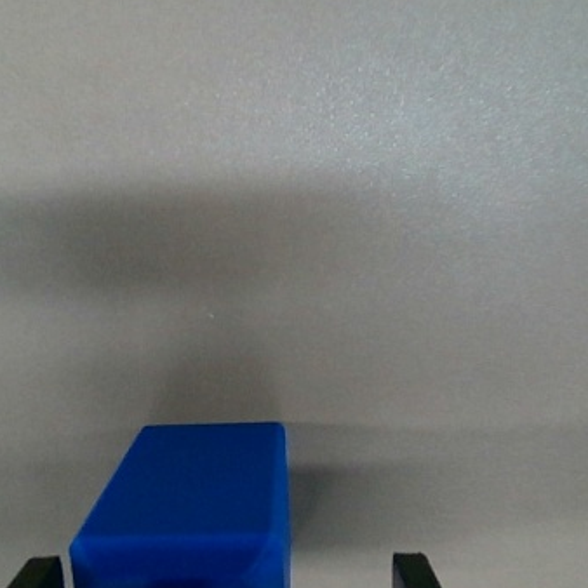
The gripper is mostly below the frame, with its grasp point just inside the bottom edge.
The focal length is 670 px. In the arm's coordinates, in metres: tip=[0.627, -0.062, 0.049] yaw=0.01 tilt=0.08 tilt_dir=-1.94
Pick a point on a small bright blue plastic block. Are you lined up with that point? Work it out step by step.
Small bright blue plastic block: pixel (185, 569)
Going straight down, the gripper lands at: (233, 560)
Gap right in the picture ≈ -0.009 m
Gap up in the picture ≈ 0.007 m
Picture right, in the arm's axes = (cos(yaw), sin(yaw)) = (cos(0.01), sin(0.01)) = (1.000, 0.010)
Picture up, in the arm's axes = (-sin(yaw), cos(yaw)) = (-0.010, 1.000)
Move = gap right × picture right + gap up × picture up = -0.009 × (1.000, 0.010) + 0.007 × (-0.010, 1.000) = (-0.009, 0.007) m
Target = tip + move = (0.627, -0.062) + (-0.009, 0.007) = (0.618, -0.055) m
Distance to move = √((-0.009)² + 0.007²) = 0.011 m
Lined up (within 0.02 m)? 0.011 < 0.02, so yes
